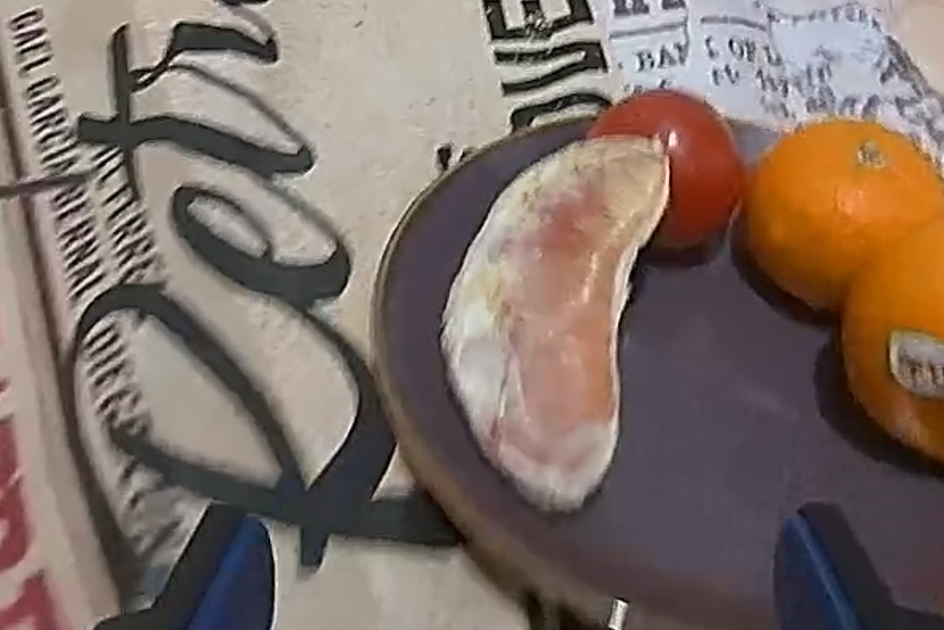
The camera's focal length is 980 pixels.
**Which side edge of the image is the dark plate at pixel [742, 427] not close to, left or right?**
left

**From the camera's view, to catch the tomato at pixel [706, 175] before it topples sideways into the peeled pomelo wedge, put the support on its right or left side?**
left

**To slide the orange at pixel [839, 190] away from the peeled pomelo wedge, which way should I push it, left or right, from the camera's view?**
right

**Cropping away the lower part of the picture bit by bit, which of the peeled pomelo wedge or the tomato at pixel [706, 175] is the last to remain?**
the tomato

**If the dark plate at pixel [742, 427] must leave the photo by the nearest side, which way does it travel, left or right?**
right

